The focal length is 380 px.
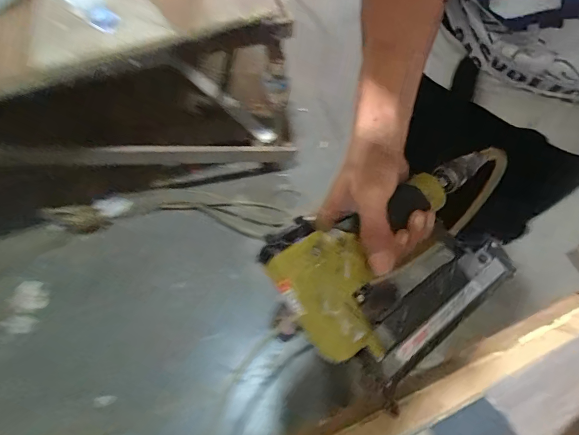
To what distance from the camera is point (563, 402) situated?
0.286 meters

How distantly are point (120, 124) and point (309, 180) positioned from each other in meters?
0.698

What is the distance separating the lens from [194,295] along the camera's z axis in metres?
1.235

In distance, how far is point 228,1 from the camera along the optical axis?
35.21 inches

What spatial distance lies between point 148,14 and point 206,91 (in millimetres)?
501

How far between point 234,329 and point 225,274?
18.2 cm

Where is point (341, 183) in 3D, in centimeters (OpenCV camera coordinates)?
(4.4, -2.9, 32.2)

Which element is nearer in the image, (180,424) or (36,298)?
(180,424)

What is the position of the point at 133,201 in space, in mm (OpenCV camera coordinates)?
(-581, -60, 1427)

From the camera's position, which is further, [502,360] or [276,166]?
[276,166]

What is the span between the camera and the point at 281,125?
131.2 centimetres

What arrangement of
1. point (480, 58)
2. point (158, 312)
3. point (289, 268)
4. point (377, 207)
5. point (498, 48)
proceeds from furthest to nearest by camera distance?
point (158, 312) > point (480, 58) > point (498, 48) > point (377, 207) > point (289, 268)

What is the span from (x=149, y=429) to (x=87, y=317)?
0.387m

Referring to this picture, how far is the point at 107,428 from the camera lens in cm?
104.1

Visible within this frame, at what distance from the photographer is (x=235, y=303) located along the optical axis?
127.2cm

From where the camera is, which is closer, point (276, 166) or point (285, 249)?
point (285, 249)

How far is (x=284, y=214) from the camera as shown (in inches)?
56.38

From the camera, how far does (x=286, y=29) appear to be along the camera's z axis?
942 mm

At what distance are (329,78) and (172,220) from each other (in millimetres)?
1009

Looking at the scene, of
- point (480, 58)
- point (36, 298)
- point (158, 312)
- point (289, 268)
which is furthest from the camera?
point (36, 298)

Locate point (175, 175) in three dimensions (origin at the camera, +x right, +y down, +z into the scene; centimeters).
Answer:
(-42.3, -15.7, 142.4)

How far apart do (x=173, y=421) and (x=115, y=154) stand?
758 mm

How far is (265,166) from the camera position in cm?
145.2
